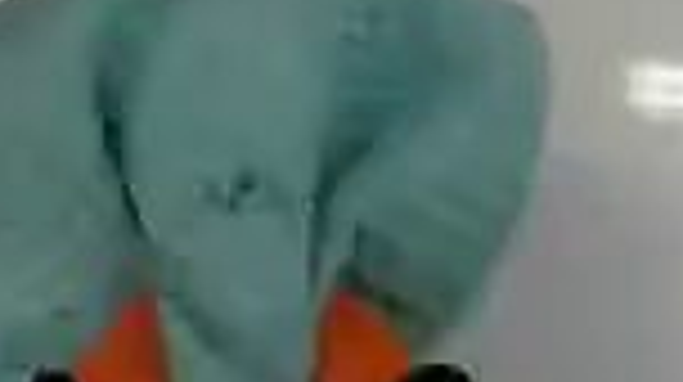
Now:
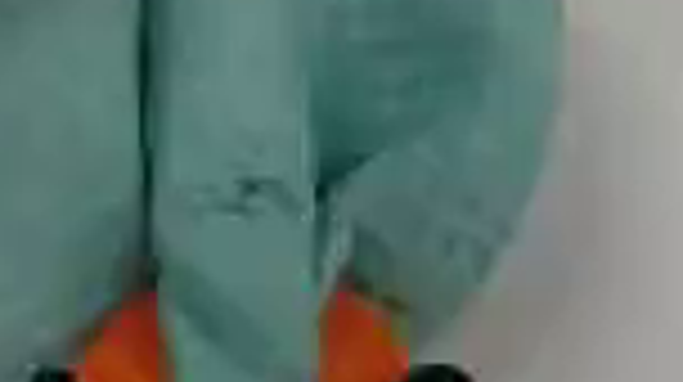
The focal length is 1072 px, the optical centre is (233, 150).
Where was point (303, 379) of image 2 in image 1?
moved
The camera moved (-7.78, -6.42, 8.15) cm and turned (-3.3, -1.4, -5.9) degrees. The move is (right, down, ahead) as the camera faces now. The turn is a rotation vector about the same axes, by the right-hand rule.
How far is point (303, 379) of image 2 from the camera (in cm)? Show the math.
Match in image 1: it moved, so can't triangulate
Estimated depth ≈ 15.6 cm
